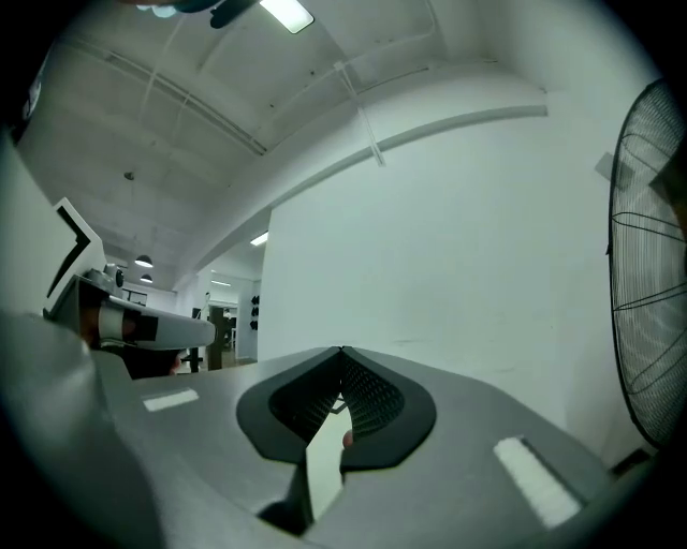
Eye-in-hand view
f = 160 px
The spot at x=281, y=384 — depth?
Approximately 6.1 centimetres.
What's the range from the camera to the spot at x=268, y=248?
Approximately 123.0 centimetres.
the depth at the spot at x=492, y=218?
Approximately 50.1 centimetres.
